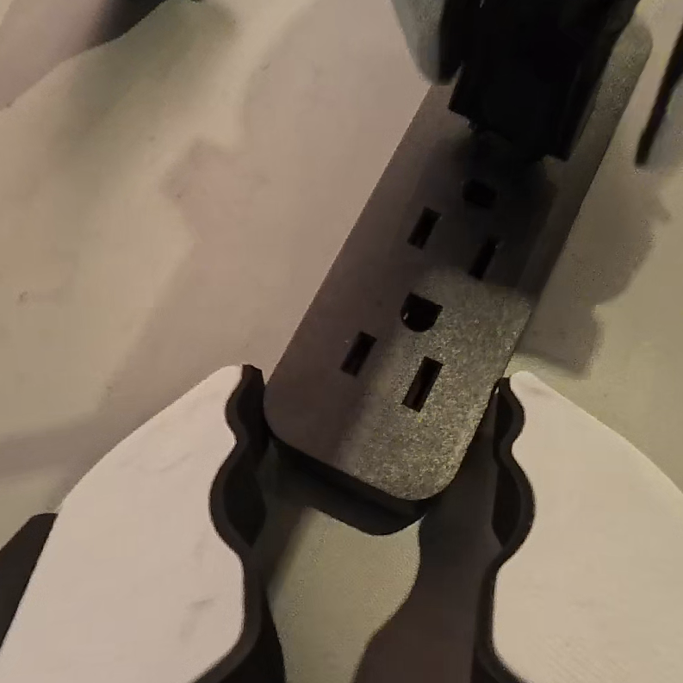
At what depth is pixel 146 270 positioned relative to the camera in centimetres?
16.2

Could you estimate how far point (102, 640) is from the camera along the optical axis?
0.073 metres

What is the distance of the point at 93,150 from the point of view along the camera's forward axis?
17.3 centimetres

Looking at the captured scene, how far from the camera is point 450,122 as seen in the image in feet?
0.482

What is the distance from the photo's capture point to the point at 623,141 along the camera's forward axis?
172 millimetres
